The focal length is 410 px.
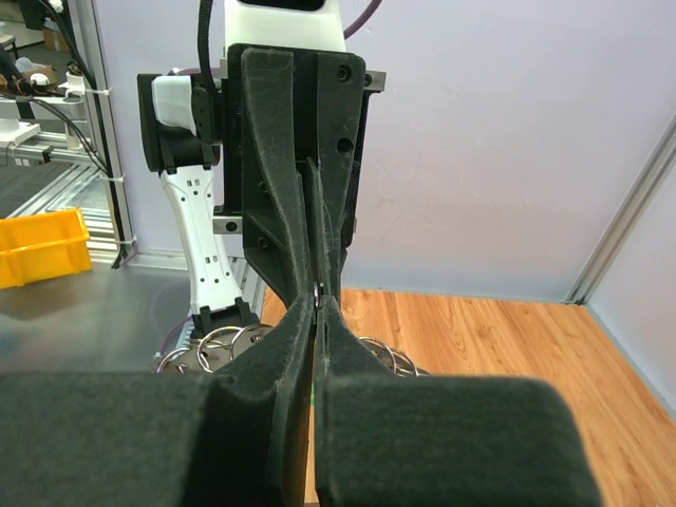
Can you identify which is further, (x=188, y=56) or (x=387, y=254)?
(x=387, y=254)

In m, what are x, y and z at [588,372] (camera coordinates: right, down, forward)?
(0.469, 0.225, 0.752)

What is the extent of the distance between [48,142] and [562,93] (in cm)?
134.0

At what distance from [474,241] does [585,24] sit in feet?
1.40

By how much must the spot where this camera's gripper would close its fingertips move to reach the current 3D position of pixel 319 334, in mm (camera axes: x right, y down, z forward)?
(2, 2, -43)

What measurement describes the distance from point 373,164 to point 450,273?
1.054ft

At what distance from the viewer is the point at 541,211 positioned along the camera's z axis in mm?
847

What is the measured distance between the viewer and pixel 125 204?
2.594 ft

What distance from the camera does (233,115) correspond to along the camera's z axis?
7.63 inches

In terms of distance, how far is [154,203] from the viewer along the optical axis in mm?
804

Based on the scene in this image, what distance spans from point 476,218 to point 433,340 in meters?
0.27

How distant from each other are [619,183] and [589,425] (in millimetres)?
474

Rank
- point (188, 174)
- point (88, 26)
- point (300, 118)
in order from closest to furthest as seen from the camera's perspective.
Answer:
point (300, 118)
point (188, 174)
point (88, 26)

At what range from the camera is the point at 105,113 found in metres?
0.69

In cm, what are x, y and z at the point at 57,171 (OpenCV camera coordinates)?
(-75.8, -21.6, 111.2)

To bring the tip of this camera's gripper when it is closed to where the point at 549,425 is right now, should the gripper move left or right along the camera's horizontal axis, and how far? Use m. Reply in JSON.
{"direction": "right", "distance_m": 0.023}

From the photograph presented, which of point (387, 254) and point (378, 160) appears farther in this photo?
point (387, 254)

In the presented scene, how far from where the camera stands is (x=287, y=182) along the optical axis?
0.17 metres

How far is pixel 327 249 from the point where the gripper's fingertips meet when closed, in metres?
0.03

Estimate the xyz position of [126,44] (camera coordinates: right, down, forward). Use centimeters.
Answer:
(-33.1, -32.6, 64.4)

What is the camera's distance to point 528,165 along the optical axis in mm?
790

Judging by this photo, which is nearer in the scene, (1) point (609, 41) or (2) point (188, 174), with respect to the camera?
(2) point (188, 174)

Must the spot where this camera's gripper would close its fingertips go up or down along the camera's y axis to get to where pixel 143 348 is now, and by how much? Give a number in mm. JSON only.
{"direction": "down", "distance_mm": 139}

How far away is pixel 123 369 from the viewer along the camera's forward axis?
2.050ft

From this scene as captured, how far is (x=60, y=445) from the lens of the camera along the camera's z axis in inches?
1.18

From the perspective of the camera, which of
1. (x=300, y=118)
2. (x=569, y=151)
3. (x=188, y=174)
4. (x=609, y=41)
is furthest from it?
(x=569, y=151)

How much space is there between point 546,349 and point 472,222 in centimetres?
28.5
